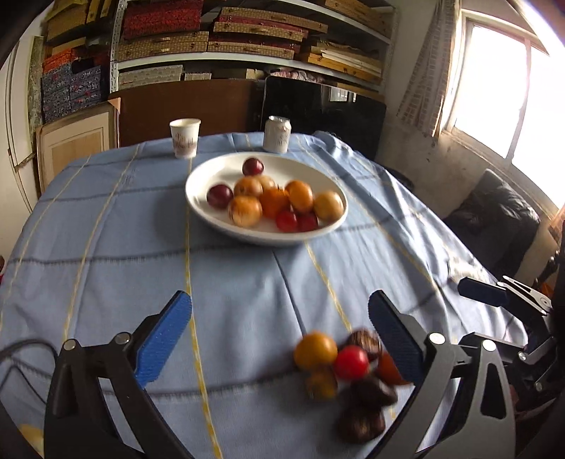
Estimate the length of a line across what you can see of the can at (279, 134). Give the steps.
Physical size ≈ 6.6 cm
Edge pixels: (263, 133), (290, 136)
Size in pixels = √((290 − 263)² + (136 − 133)²) = 27 px
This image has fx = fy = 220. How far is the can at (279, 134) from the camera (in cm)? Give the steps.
Depth = focal length × physical size / size in pixels = 220 × 6.6 / 27 = 53.8 cm
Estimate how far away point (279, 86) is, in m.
1.06
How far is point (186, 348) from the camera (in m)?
0.17
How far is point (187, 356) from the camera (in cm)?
16.1
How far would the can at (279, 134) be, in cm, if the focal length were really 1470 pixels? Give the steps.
Depth = focal length × physical size / size in pixels = 1470 × 6.6 / 27 = 359.3 cm
